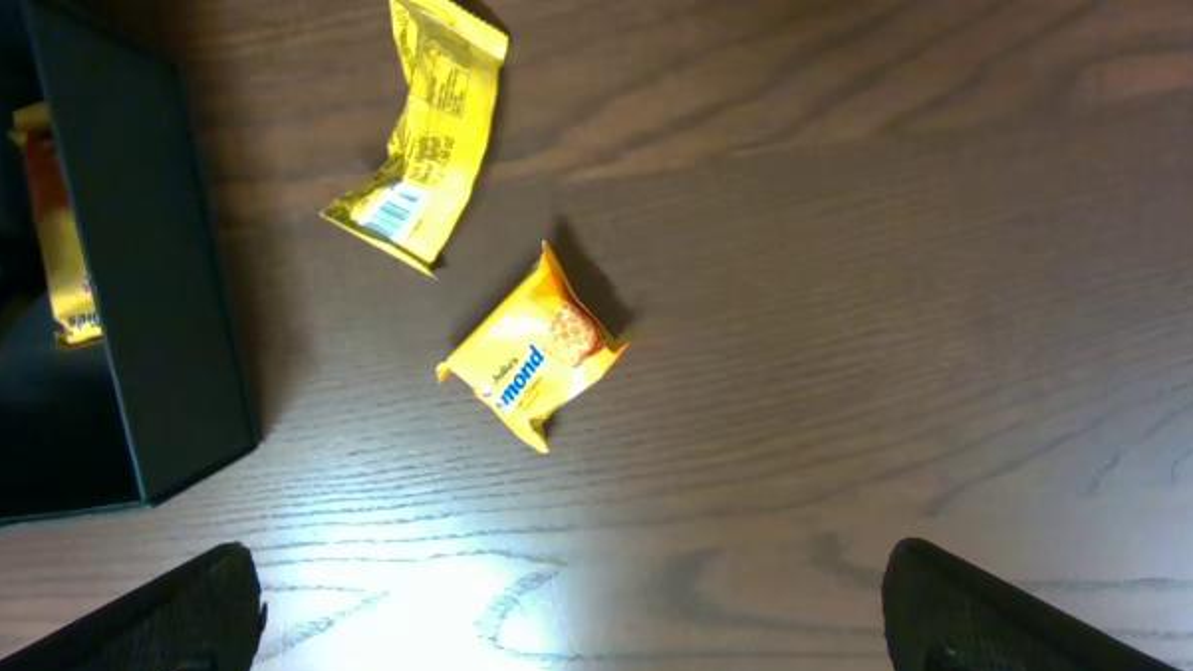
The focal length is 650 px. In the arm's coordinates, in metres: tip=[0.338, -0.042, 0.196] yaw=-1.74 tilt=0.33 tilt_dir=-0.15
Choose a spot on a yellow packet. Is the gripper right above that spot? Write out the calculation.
Yellow packet: pixel (538, 350)
Where the gripper would land: (566, 394)
Offset right in the image: about -0.011 m
Offset up in the image: about 0.019 m
Image right, in the arm's axes = (cos(yaw), sin(yaw)) = (cos(-1.74), sin(-1.74)) = (-0.168, -0.986)
Image up, in the arm's axes = (-sin(yaw), cos(yaw)) = (0.986, -0.168)
Move = offset right * image right + offset up * image up = -0.011 * (-0.168, -0.986) + 0.019 * (0.986, -0.168) = (0.021, 0.008) m
Goal = tip + move = (0.338, -0.042) + (0.021, 0.008) = (0.359, -0.034) m
Length of the move = sqrt(0.021^2 + 0.008^2) = 0.022 m
Lined up (within 0.02 m)? 0.022 >= 0.02, so no
